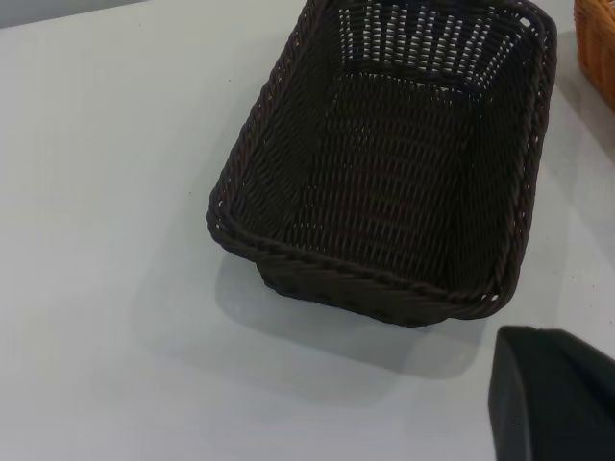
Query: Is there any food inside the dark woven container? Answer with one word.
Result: No
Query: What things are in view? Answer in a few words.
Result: Dark basket, part of a tan basket, white table, black gripper part
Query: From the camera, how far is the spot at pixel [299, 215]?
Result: Approximately 19.4 inches.
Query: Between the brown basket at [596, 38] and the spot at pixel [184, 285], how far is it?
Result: It's about 16.7 inches.
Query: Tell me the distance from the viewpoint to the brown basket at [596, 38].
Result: Depth: 21.2 inches.
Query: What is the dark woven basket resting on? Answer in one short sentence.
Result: The dark woven basket is on a white table.
